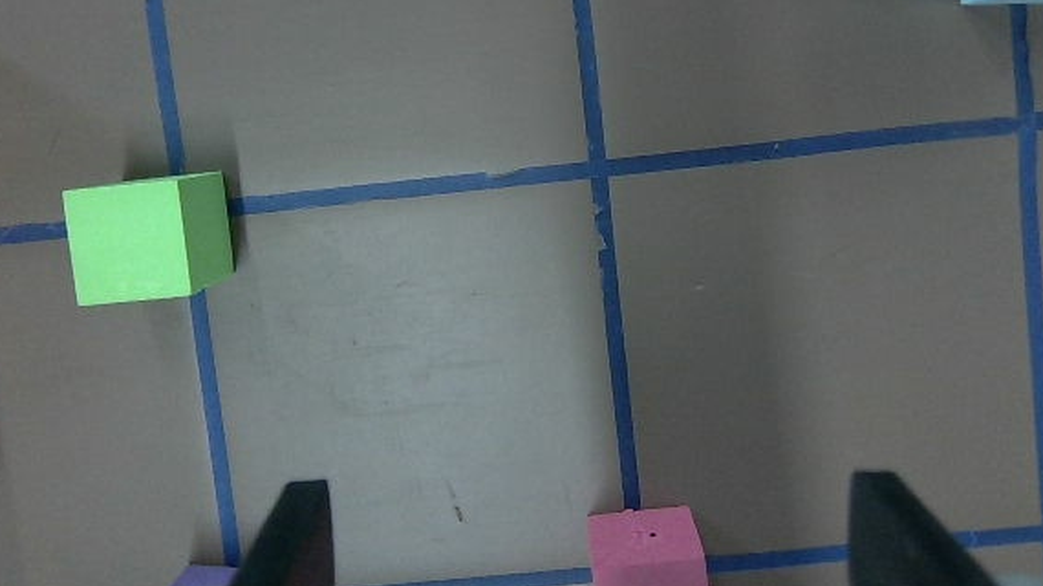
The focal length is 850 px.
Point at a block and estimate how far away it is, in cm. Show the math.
Location: (150, 240)
Edges: (70, 248), (228, 230)
Apparent size = √((228 - 70)² + (248 - 230)²) = 159 px
Physical size ≈ 8.0 cm
Distance = focal length × physical size / apparent size = 850 × 8.0 / 159 = 42.8 cm
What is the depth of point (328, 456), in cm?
49.9
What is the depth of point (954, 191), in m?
0.476
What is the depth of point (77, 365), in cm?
49.9
